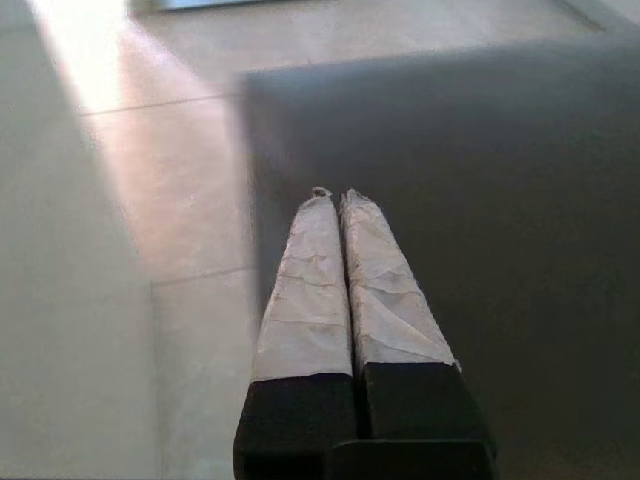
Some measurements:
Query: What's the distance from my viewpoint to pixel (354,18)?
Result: 164.9 cm.
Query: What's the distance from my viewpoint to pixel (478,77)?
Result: 37.0 cm.
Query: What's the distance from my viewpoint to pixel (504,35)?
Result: 160.0 cm.
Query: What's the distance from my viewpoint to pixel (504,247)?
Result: 27.7 cm.
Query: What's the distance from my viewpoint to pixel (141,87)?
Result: 135.3 cm.
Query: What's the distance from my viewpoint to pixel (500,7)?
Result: 172.1 cm.
